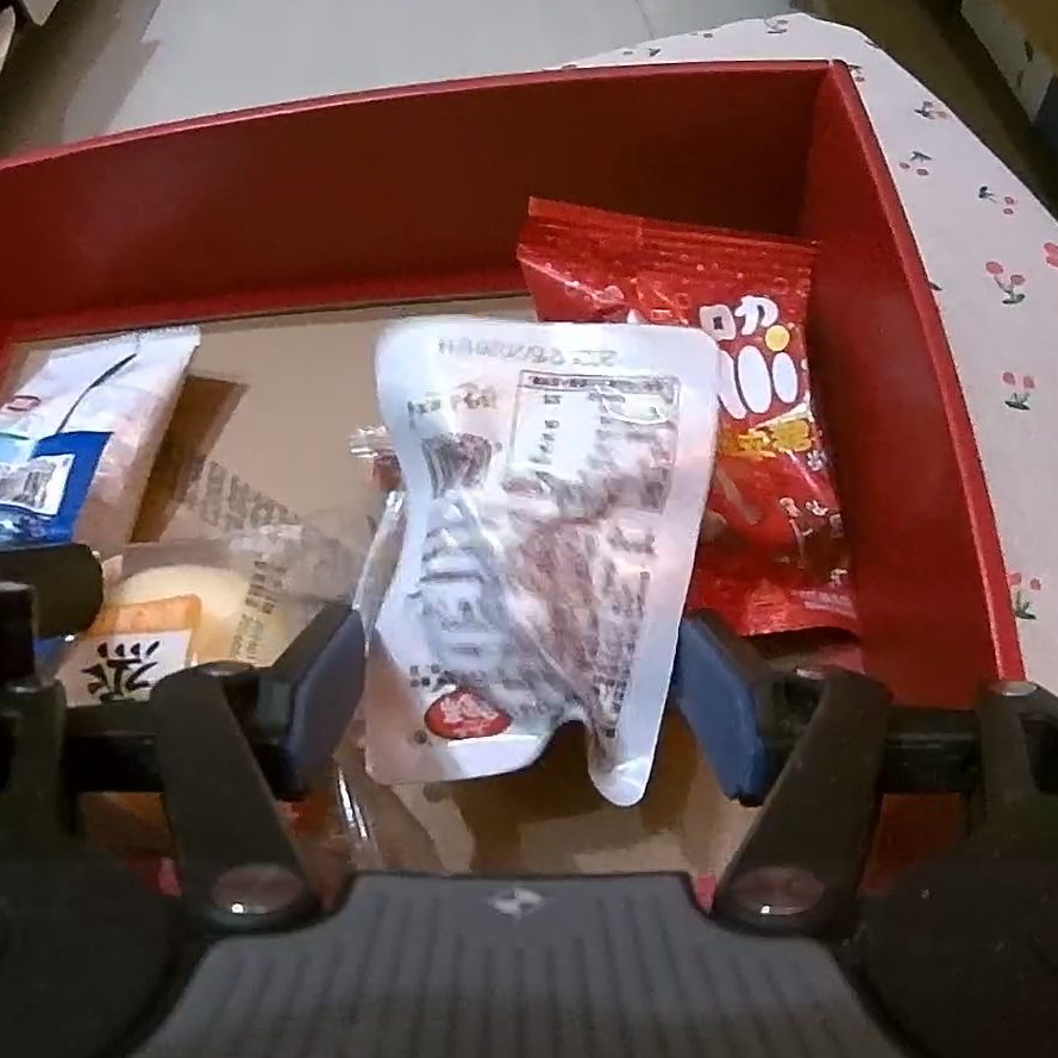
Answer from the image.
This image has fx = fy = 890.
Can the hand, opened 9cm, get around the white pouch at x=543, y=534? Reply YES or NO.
YES

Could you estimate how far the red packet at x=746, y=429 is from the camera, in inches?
Maybe 7.7in.

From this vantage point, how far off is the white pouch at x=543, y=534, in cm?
Maybe 14.2cm.

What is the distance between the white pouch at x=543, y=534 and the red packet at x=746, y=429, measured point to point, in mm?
Roughly 73mm in a straight line.

